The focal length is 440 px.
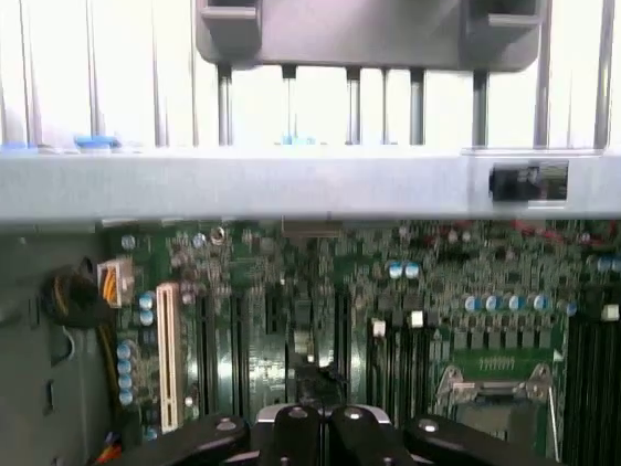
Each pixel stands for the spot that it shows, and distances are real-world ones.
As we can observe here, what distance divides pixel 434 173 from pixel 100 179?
0.266 feet

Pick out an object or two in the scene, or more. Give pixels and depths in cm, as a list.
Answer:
- green motherboard (388, 292): 26.2 cm

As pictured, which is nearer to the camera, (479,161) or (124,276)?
(479,161)

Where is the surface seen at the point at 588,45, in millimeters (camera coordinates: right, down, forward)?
(176, -118, 280)

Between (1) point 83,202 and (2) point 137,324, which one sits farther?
(2) point 137,324

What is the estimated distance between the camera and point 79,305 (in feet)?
0.659

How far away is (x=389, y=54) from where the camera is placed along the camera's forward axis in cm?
27.0

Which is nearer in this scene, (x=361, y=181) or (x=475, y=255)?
(x=361, y=181)

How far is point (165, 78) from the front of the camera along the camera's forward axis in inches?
10.48

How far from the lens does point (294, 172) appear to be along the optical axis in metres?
0.105

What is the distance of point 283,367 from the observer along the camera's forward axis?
262mm

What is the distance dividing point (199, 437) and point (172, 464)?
0.40 inches

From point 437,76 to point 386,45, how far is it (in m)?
0.038

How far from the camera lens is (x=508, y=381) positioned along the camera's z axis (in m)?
0.268

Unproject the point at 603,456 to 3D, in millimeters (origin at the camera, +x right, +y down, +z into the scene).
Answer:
(185, 141, 273)

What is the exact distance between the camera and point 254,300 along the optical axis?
0.259m

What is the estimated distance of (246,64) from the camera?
26.8 cm

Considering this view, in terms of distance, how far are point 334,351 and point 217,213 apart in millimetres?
178
